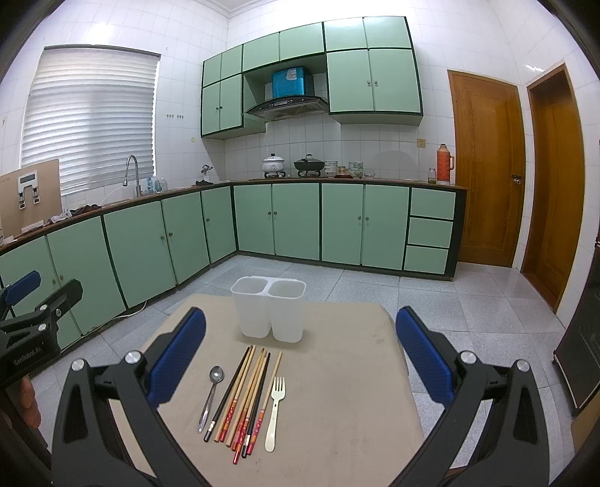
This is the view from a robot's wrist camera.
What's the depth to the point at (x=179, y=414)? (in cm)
27.0
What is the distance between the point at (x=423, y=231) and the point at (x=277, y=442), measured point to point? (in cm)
174.5
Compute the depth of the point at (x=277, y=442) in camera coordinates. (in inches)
9.6
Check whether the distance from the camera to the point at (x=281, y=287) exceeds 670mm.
Nope.
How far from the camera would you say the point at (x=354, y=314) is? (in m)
0.561
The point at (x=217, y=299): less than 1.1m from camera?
Yep.
